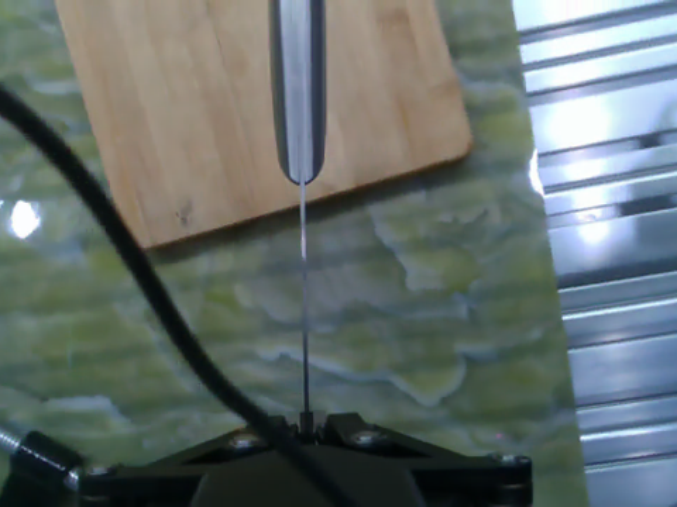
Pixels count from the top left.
* **point column 657, row 166 depth value:** 41.4 cm
* **point column 411, row 338 camera depth:** 42.8 cm
* **distance point column 505, row 147 to point column 657, row 166:** 9.6 cm
* **point column 473, row 387 camera distance:** 42.6 cm
* **camera depth of point column 505, row 147:** 41.8 cm
* **point column 153, row 45 distance to camera:** 41.3 cm
